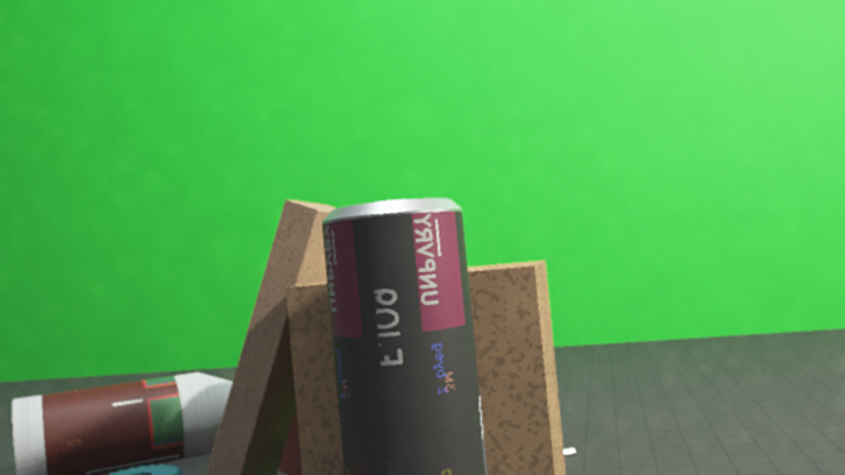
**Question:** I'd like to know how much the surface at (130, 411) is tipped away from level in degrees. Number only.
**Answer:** 62

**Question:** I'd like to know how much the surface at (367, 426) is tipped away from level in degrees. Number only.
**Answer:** 90

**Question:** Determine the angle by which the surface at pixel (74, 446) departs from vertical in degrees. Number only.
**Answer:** 6

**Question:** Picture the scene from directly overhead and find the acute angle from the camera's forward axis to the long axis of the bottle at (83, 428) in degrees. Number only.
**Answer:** 65

